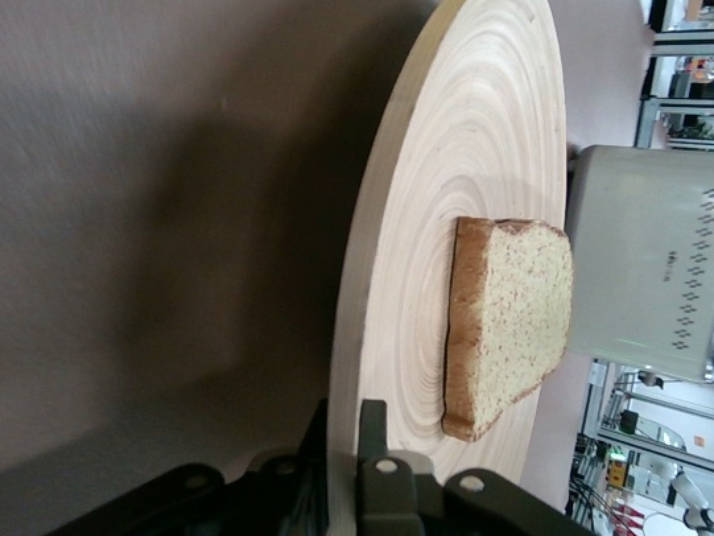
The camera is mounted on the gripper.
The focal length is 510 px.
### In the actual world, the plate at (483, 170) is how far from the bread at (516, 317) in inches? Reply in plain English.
Approximately 3.3 inches.

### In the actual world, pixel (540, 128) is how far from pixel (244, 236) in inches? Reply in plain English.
Approximately 7.9 inches.

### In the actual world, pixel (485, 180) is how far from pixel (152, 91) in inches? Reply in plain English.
Approximately 6.8 inches.

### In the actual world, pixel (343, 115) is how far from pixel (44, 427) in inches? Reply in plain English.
Approximately 5.4 inches.

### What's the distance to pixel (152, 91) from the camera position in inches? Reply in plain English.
Somewhere near 5.0 inches.

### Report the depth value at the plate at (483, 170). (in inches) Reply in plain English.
9.9 inches or so.

